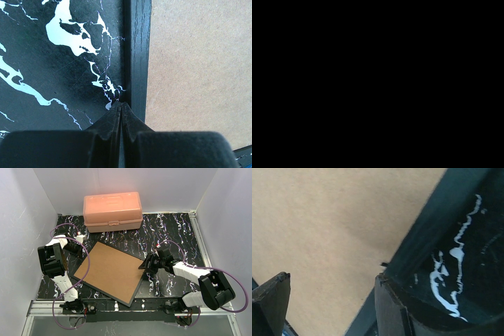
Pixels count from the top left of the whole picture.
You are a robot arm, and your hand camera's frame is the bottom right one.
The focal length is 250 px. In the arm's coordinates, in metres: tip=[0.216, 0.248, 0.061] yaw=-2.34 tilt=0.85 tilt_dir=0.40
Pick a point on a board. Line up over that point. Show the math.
Board: pixel (300, 193)
Going straight down, the gripper lands at: (372, 252)
Gap right in the picture ~ -0.072 m
Gap up in the picture ~ 0.025 m
Picture right, in the arm's axes = (cos(yaw), sin(yaw)) = (cos(-2.34), sin(-2.34)) = (-0.696, -0.718)
Picture up, in the arm's axes = (-sin(yaw), cos(yaw)) = (0.718, -0.696)
Move = gap right * picture right + gap up * picture up = -0.072 * (-0.696, -0.718) + 0.025 * (0.718, -0.696) = (0.068, 0.034) m
Goal = tip + move = (0.216, 0.248) + (0.068, 0.034) = (0.284, 0.282) m
Distance to move = sqrt(0.068**2 + 0.034**2) = 0.076 m
Lined up before the move (within 0.02 m)? 0.076 >= 0.02, so no
